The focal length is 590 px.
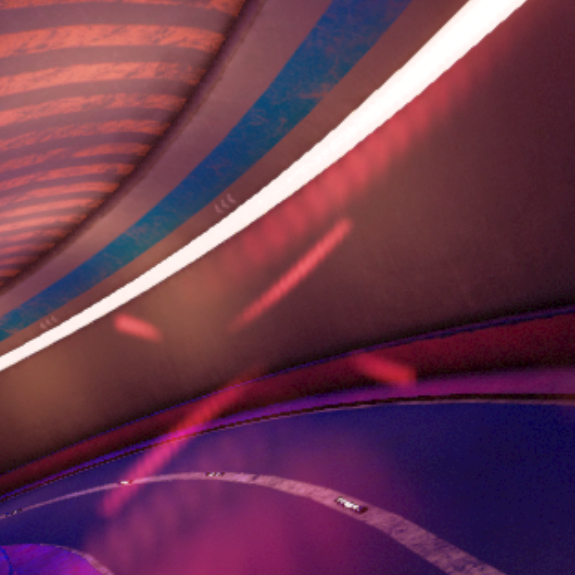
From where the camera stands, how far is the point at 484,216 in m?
15.8

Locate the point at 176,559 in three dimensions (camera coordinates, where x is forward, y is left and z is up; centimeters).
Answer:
(1257, 253, -619)

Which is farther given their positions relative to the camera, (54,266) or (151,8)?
(54,266)

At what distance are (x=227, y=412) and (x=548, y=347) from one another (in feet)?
57.5

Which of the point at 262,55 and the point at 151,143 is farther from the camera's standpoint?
the point at 151,143

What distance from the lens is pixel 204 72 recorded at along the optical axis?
18.4 meters

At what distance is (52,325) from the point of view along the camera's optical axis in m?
34.5

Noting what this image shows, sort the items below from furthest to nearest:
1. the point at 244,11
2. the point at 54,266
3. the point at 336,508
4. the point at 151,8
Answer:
the point at 54,266
the point at 244,11
the point at 151,8
the point at 336,508

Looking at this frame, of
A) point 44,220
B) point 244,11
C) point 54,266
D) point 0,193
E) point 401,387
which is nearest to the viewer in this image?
point 244,11

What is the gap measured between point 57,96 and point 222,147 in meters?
6.79

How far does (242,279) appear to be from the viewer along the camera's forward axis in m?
26.2

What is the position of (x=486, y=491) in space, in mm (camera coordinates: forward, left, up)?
(9848, -3316, -3477)

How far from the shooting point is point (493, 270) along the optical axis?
53.3ft

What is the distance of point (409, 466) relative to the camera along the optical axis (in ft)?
40.7

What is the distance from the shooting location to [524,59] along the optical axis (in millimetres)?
13233

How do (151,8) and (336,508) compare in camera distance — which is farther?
(151,8)

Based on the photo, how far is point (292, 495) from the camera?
13.6m

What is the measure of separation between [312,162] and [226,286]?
8142mm

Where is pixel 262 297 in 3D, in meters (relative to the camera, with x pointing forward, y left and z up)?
(25.69, 1.16, -0.55)

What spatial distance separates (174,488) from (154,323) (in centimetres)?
1329

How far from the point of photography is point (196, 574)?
1131 cm

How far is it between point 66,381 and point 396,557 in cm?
3078

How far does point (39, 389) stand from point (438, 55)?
3111 centimetres
